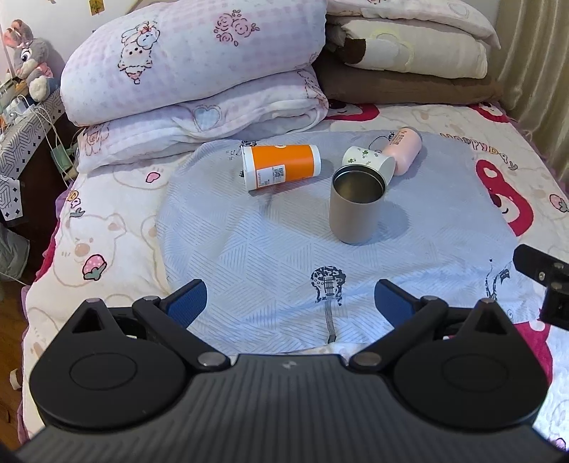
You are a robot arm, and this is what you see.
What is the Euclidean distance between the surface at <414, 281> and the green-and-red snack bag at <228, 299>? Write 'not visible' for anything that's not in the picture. not visible
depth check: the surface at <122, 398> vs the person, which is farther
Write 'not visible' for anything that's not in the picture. not visible
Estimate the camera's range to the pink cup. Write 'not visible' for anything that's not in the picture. The estimated depth of the pink cup from the camera is 43.5 cm.
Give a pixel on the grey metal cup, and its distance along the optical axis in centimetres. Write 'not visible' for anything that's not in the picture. <355, 206>, 31.5 cm
